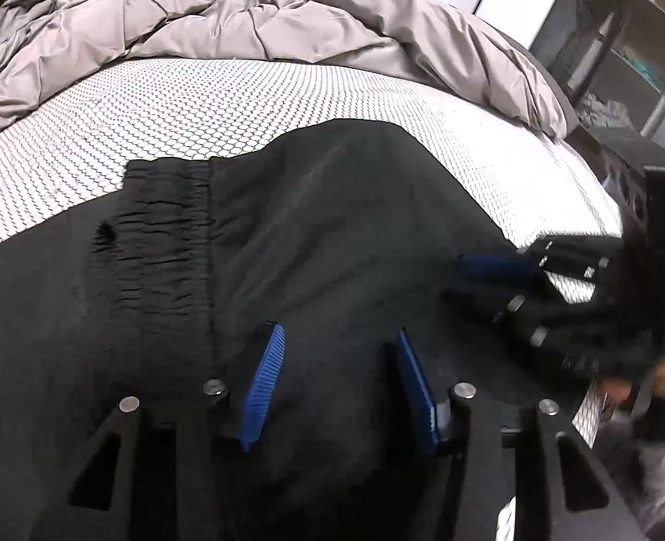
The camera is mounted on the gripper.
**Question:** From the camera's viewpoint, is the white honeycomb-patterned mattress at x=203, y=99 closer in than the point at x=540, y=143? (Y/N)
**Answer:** Y.

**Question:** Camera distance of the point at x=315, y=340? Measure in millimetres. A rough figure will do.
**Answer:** 151 mm.

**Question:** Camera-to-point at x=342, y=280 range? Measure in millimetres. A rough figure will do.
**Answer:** 174 mm.

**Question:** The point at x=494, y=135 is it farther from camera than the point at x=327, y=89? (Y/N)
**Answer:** Y.

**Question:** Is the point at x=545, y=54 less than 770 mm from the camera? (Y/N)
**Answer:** N.

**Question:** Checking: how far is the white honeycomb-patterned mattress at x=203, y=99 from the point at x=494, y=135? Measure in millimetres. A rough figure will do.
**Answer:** 505 mm.

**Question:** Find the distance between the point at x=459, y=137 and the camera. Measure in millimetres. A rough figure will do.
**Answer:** 401 mm.

